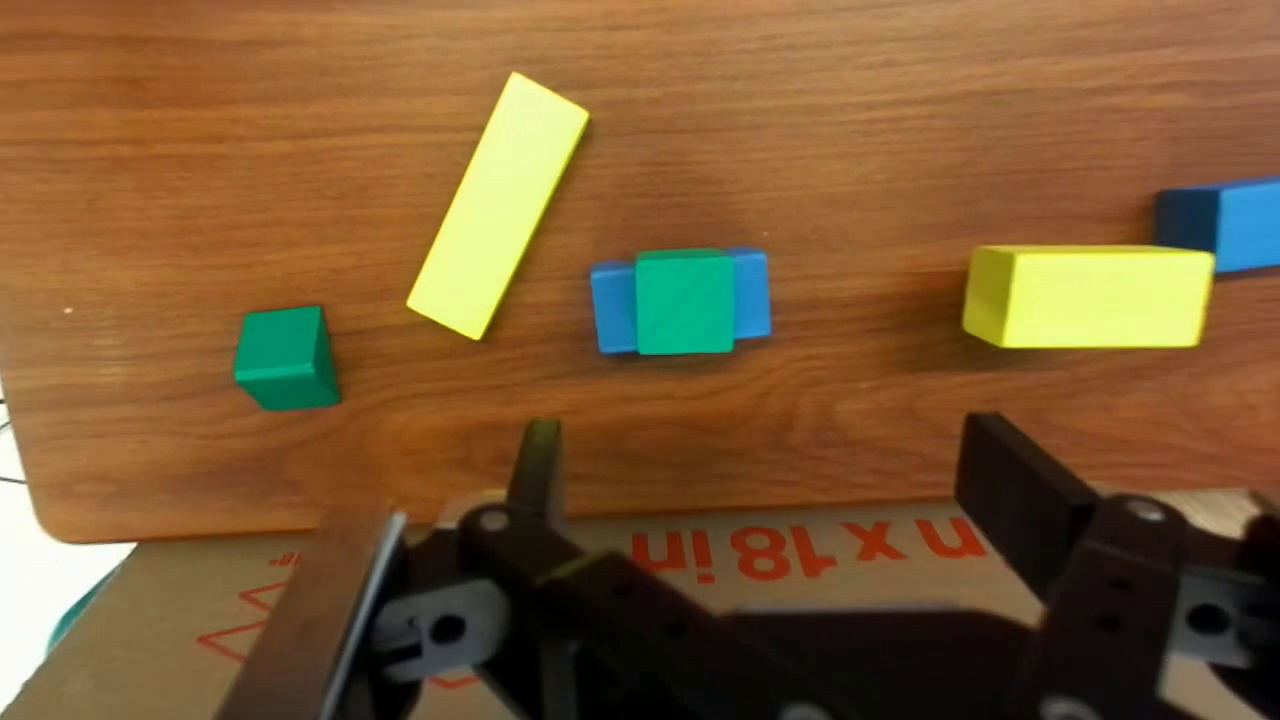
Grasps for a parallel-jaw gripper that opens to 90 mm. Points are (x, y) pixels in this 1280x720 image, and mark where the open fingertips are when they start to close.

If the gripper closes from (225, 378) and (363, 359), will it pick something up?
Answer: Yes

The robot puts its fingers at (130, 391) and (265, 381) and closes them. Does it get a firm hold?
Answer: No

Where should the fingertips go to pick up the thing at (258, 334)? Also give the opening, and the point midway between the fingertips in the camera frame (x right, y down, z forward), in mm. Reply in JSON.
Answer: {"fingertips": [[225, 370], [360, 355]], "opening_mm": 52, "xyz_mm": [-134, 0, 282]}

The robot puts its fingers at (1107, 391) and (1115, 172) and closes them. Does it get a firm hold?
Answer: Yes

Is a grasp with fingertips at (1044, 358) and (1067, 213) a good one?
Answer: Yes

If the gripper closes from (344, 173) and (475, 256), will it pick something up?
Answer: No

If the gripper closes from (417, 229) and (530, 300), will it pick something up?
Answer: Yes

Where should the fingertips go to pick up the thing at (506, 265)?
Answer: [[435, 177], [564, 243]]

